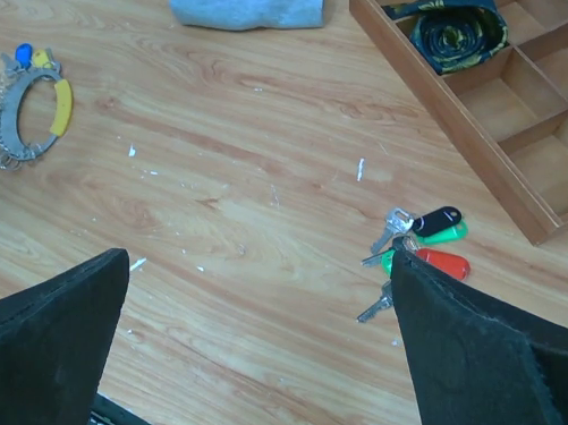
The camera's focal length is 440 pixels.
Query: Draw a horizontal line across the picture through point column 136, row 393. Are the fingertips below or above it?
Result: above
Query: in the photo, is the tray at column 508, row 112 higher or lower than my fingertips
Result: higher
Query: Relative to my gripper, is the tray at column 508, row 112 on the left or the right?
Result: right
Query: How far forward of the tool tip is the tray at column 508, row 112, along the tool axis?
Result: 11.0 inches
